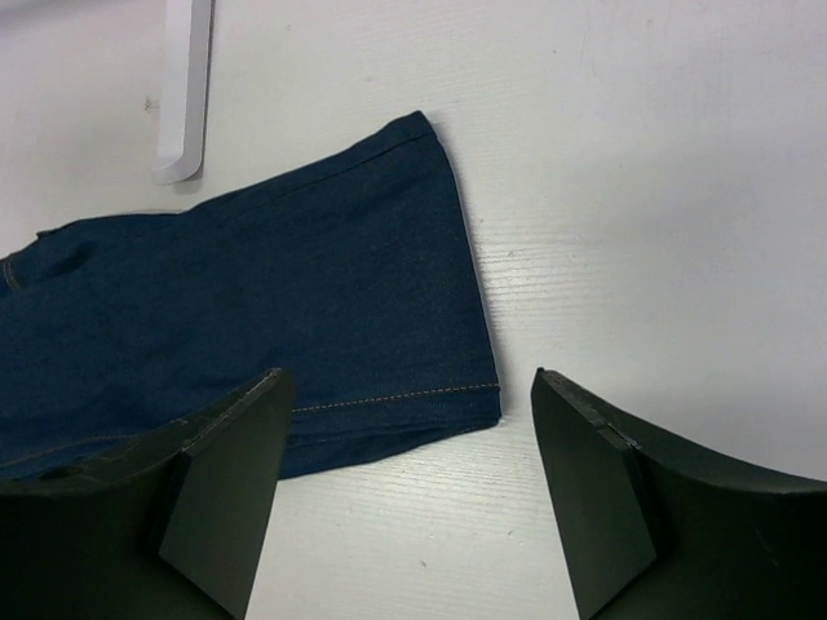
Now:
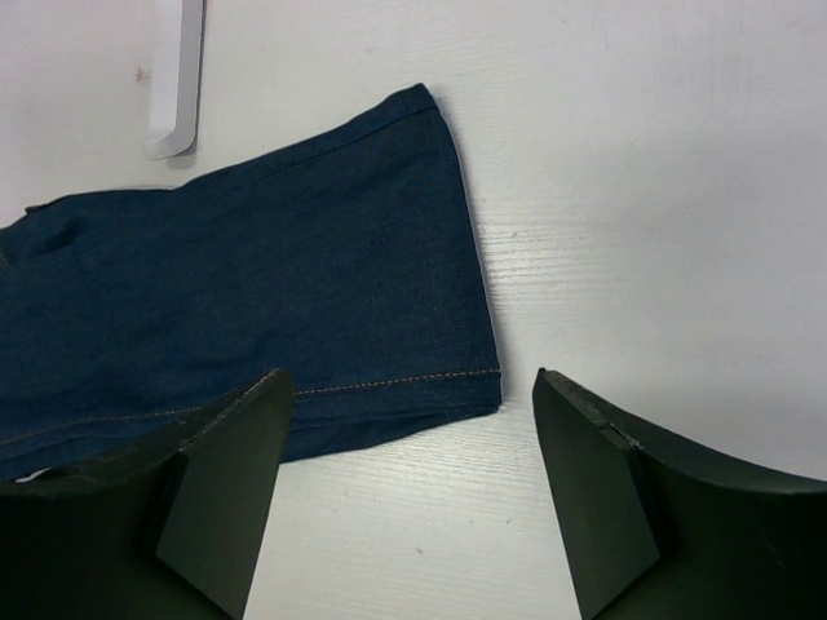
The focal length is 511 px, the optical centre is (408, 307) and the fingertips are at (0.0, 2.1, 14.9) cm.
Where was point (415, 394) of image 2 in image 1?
[417, 409]
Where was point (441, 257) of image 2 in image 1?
[440, 276]
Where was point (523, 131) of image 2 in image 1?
[518, 154]
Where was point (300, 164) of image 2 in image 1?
[303, 188]
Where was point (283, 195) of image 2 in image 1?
[287, 218]
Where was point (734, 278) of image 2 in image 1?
[726, 289]
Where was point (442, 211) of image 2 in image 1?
[441, 231]
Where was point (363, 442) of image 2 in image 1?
[367, 457]
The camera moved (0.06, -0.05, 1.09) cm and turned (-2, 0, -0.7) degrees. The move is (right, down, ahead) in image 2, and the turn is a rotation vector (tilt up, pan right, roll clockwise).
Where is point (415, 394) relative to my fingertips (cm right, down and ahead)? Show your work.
Same point in image 1: (417, 409)
Lens distortion: small
Corrected for the turn = (417, 409) rotated by (2, 0, 0.7) degrees = (416, 391)
Parallax in y = 391 - 394 = -3 px, too small to triangulate
Depth by eye ≈ 29.4 cm
Right of the camera = (x - centre x) × depth / focal length = (415 - 408) × 29.4 / 511 = 0.4 cm
Down from the camera = (y - centre y) × depth / focal length = (394 - 307) × 29.4 / 511 = 5.0 cm
From the fingertips = (right, down, depth) - fingertips = (0.4, 5.0, 29.4) - (0.0, 2.1, 14.9) = (0.4, 2.9, 14.5) cm
Between the fingers? no
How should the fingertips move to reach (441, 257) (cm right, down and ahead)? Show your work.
Same point in image 1: (440, 276)
Lens distortion: small
Corrected for the turn = (440, 276) rotated by (2, 0, 0.7) degrees = (441, 258)
Parallax in y = 258 - 257 = 1 px, too small to triangulate
Depth by eye ≈ 30.9 cm
Right of the camera = (x - centre x) × depth / focal length = (441 - 408) × 30.9 / 511 = 2.0 cm
Down from the camera = (y - centre y) × depth / focal length = (257 - 307) × 30.9 / 511 = -3.0 cm
From the fingertips = (right, down, depth) - fingertips = (2.0, -3.0, 30.9) - (0.0, 2.1, 14.9) = (2.0, -5.1, 16.0) cm
Between the fingers? no
